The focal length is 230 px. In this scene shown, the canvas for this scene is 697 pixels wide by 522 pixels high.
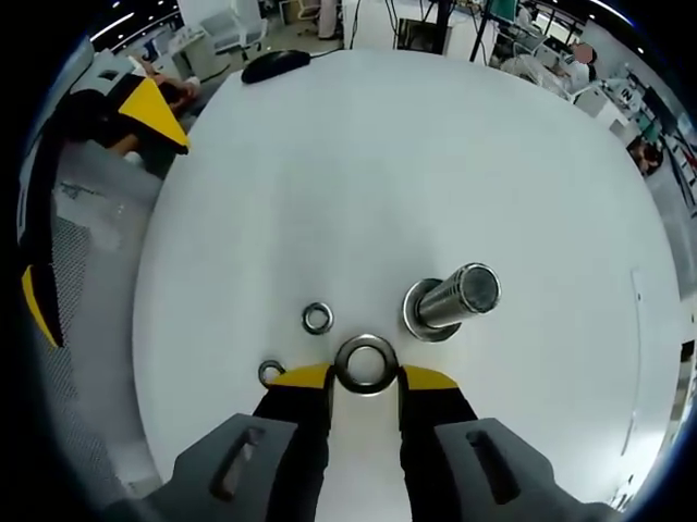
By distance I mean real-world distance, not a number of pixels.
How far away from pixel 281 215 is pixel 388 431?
0.155 m

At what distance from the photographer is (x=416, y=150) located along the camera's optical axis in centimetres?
17.3

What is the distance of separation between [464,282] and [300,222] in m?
0.115

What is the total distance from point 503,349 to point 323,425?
0.121 meters

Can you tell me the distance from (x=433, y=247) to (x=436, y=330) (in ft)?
0.182

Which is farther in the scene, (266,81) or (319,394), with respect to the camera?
(266,81)

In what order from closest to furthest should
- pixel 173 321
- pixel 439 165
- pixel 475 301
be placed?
pixel 475 301 < pixel 173 321 < pixel 439 165

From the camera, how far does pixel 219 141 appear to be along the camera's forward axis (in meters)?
0.187

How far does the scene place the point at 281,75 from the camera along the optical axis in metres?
0.234

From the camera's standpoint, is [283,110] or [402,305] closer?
[402,305]

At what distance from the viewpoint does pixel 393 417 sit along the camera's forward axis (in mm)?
111

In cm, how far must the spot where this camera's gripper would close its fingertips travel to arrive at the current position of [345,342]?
2.1

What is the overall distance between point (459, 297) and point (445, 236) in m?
0.086

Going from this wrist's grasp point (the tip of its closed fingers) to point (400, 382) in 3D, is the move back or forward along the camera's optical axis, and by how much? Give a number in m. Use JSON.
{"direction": "back", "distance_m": 0.028}

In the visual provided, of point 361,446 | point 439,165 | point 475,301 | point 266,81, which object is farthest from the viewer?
point 266,81

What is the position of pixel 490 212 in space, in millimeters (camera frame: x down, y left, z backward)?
(-41, -103, -153)

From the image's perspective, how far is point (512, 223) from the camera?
0.494 ft

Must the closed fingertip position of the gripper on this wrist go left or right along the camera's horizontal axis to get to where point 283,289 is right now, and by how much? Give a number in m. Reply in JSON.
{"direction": "left", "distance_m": 0.049}

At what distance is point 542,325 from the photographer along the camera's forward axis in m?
0.124

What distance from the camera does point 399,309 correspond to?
0.432 feet

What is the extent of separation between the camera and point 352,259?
14.2 cm

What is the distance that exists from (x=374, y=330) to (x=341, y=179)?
108mm

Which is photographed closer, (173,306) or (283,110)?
(173,306)

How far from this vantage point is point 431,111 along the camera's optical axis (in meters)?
0.195

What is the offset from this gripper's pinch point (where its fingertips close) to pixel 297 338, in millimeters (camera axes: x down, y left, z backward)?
(-19, 38, -1)

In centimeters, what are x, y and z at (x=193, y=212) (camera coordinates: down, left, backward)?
(-4.6, 14.0, -15.8)

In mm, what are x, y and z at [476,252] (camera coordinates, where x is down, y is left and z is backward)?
(-9, -81, -143)
